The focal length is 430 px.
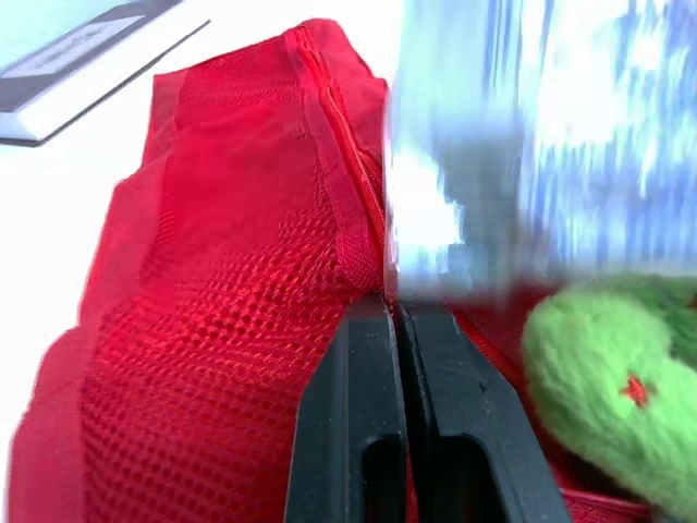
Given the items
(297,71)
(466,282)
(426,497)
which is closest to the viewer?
(426,497)

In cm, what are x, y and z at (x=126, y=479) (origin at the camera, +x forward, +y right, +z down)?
(9.4, -4.9, 4.8)

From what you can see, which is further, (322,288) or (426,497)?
(322,288)

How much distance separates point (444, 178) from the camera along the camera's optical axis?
0.090m

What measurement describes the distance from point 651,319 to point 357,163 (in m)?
0.081

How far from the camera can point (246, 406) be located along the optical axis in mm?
96

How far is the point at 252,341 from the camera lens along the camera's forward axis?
0.346 feet

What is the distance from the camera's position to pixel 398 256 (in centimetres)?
9.1

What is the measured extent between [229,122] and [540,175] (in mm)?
153

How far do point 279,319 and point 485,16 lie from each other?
82mm

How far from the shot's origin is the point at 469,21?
0.091 m

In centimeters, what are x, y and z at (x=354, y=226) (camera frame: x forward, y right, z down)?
(10.9, 0.1, -0.9)

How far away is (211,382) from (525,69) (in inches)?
3.76

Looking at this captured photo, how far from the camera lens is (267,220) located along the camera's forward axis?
0.130 meters

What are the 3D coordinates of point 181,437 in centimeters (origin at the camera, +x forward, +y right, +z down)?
(9.5, -3.7, 3.9)

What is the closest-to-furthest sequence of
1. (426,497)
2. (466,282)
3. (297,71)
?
(426,497) < (466,282) < (297,71)

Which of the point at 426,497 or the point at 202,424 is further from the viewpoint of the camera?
the point at 202,424

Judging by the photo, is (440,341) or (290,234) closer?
(440,341)

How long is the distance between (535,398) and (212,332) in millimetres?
76

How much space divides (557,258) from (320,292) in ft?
0.174

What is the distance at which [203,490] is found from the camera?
3.42 inches

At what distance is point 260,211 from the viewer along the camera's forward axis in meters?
0.137

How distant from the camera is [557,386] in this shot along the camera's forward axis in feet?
0.249
